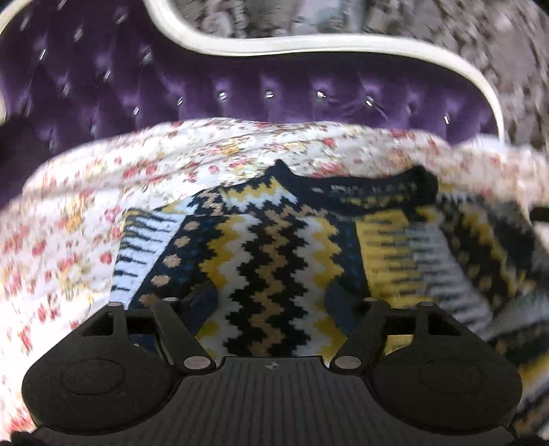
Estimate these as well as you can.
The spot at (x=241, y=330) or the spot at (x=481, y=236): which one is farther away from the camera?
The spot at (x=481, y=236).
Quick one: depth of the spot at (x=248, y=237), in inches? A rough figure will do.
Approximately 7 inches.
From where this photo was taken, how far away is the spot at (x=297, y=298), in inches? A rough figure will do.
Approximately 5 inches.
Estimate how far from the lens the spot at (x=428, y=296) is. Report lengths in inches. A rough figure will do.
Approximately 5 inches.
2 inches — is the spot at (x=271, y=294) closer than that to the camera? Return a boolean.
False
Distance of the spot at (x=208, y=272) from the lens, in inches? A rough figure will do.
Approximately 6 inches.
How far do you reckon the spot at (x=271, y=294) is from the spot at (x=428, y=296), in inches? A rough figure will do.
Approximately 4 inches.
